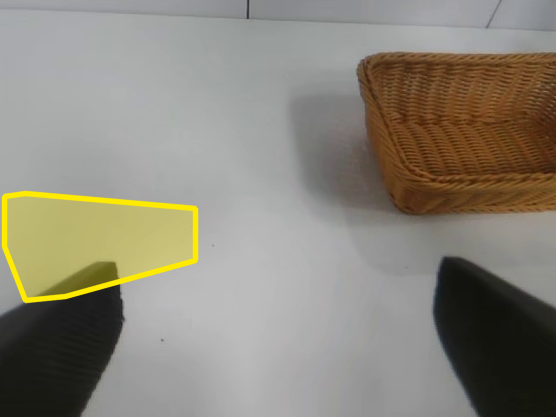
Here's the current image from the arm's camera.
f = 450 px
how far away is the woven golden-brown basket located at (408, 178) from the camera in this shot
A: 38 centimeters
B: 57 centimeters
A
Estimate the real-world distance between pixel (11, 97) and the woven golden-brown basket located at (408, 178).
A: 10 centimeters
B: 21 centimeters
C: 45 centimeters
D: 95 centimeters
C
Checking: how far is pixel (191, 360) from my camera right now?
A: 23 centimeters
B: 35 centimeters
B
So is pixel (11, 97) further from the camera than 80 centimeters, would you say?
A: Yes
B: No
B
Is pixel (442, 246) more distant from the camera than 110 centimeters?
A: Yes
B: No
B
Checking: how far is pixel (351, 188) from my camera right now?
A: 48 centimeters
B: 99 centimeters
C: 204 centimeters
A
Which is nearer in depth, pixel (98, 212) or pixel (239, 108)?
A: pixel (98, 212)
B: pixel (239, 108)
A
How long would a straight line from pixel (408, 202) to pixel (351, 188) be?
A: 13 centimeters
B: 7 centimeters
B
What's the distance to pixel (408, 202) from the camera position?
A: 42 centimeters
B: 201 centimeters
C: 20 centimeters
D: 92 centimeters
A
